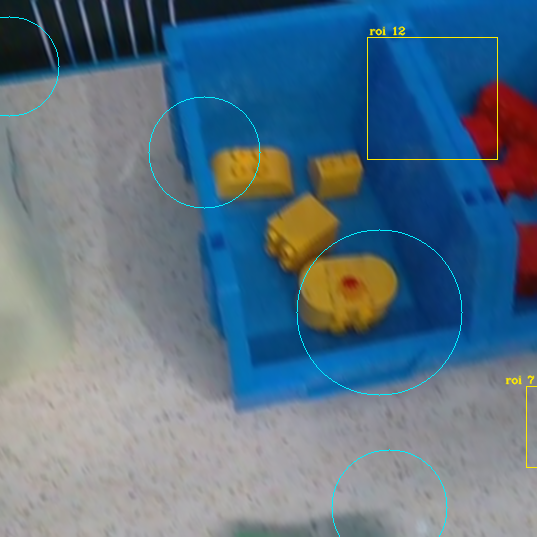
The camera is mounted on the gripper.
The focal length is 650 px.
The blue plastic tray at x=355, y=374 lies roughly 28.8 centimetres from the fingertips.
